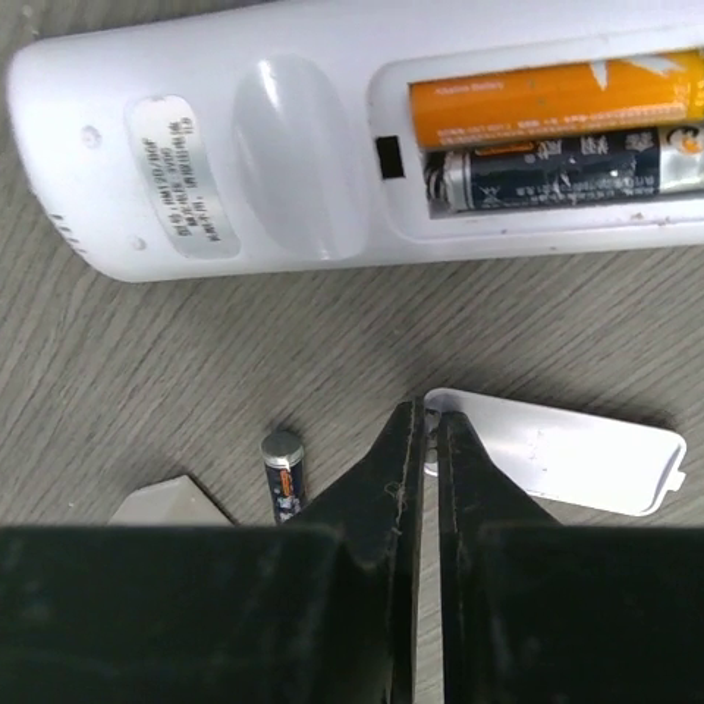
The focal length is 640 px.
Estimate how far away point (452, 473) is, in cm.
10.3
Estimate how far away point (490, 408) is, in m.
0.148
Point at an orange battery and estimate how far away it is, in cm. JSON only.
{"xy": [654, 88], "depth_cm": 8.8}
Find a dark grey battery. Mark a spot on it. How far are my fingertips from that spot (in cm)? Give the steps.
Where the fingertips would meet: pixel (432, 426), depth ≈ 14.9 cm
Dark grey battery: pixel (629, 165), depth ≈ 9.5 cm
Ahead = object depth - fingertip depth = 9.5 - 14.9 = -5.4 cm
Right of the fingertips ≈ 3.1 cm
Down from the fingertips ≈ -4.5 cm
Distance = √(ahead² + right² + down²) = √((-5.4)² + 3.1² + (-4.5)²) = 7.7 cm
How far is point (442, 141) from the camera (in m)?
0.097
